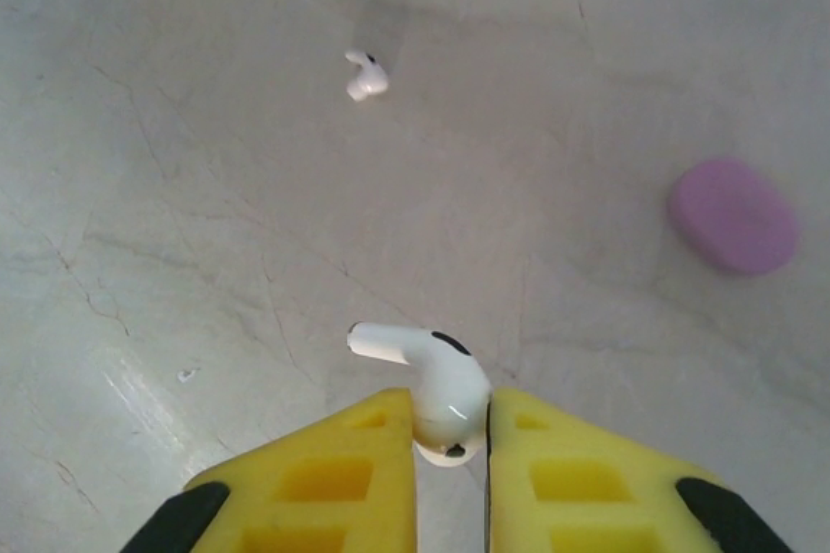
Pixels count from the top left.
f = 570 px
The pink case near (732, 215), compared to the white earbud, appears on the right side in the image.
the depth move for the pink case near (732, 215) to reach the white earbud, relative to the camera, is closer
The answer for where the pink case near (732, 215) is vertically in the image relative to the white earbud is up.
